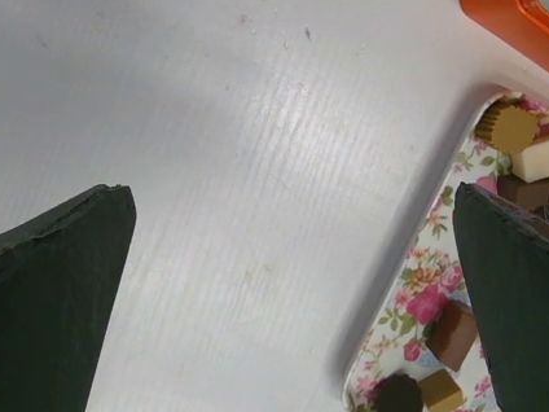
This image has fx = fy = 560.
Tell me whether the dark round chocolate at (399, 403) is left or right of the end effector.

Right, that's it.

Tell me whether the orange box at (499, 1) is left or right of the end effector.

Right, that's it.

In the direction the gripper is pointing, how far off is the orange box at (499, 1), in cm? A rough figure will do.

15 centimetres along the approach axis.

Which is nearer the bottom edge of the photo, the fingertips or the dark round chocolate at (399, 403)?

The dark round chocolate at (399, 403) is nearer the bottom of the photo than the fingertips.

